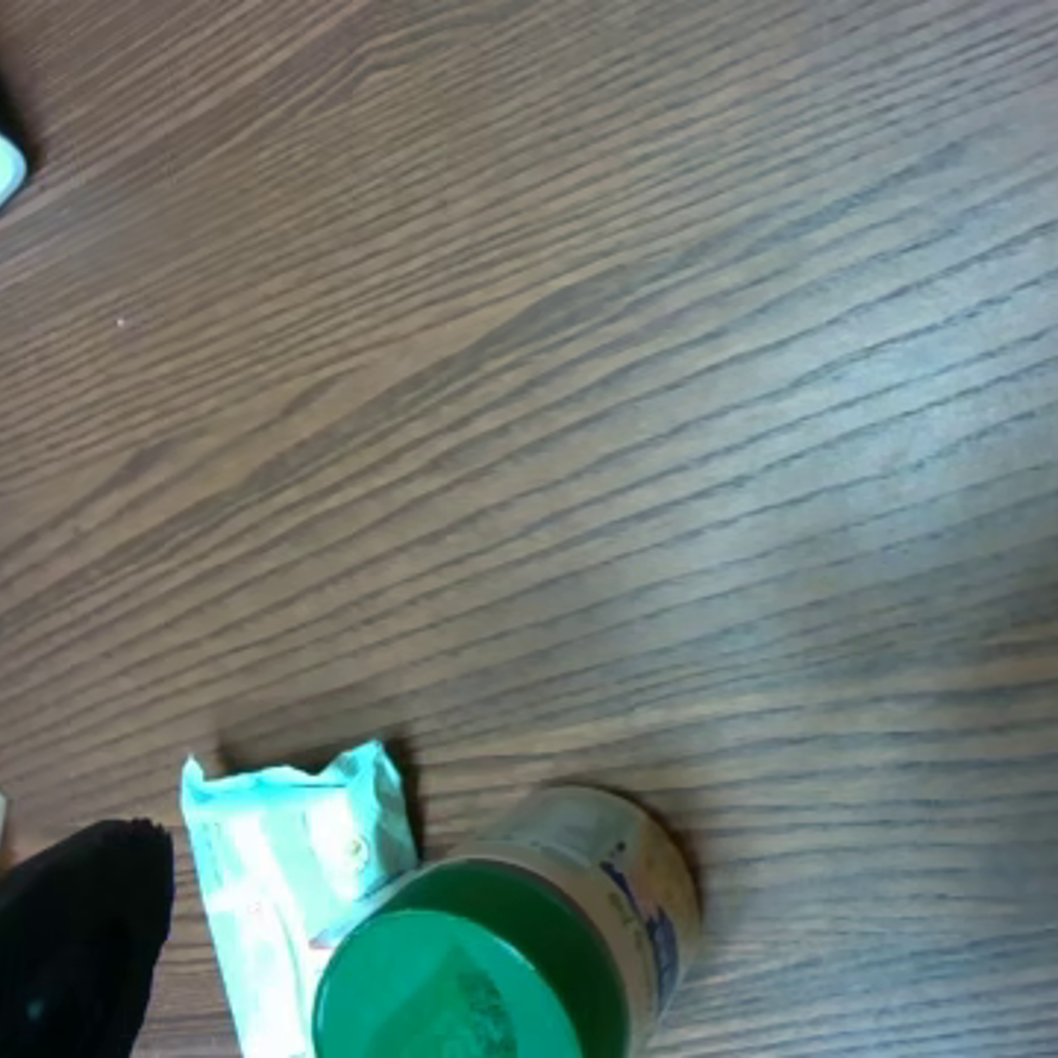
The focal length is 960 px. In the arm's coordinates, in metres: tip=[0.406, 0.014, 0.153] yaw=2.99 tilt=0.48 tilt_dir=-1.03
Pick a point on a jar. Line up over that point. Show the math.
Jar: pixel (521, 956)
Spot straight below the gripper: (827, 623)
Offset right in the image ≈ -0.048 m
Offset up in the image ≈ -0.057 m
Image right, in the arm's axes = (cos(yaw), sin(yaw)) = (cos(2.99), sin(2.99)) = (-0.989, 0.151)
Image up, in the arm's axes = (-sin(yaw), cos(yaw)) = (-0.151, -0.989)
Move = offset right * image right + offset up * image up = -0.048 * (-0.989, 0.151) + (-0.057) * (-0.151, -0.989) = (0.056, 0.049) m
Goal = tip + move = (0.406, 0.014) + (0.056, 0.049) = (0.462, 0.063) m
Distance to move = sqrt(0.056^2 + 0.049^2) = 0.074 m
Lined up to begin with (within 0.02 m)? 0.074 >= 0.02, so no
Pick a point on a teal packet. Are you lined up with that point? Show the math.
Teal packet: pixel (304, 850)
Spot straight below the gripper: (827, 623)
Offset right in the image ≈ -0.143 m
Offset up in the image ≈ -0.070 m
Image right, in the arm's axes = (cos(yaw), sin(yaw)) = (cos(2.99), sin(2.99)) = (-0.989, 0.151)
Image up, in the arm's axes = (-sin(yaw), cos(yaw)) = (-0.151, -0.989)
Move = offset right * image right + offset up * image up = -0.143 * (-0.989, 0.151) + (-0.070) * (-0.151, -0.989) = (0.152, 0.048) m
Goal = tip + move = (0.406, 0.014) + (0.152, 0.048) = (0.558, 0.062) m
Distance to move = sqrt(0.152^2 + 0.048^2) = 0.159 m
Lined up (within 0.02 m)? 0.159 >= 0.02, so no
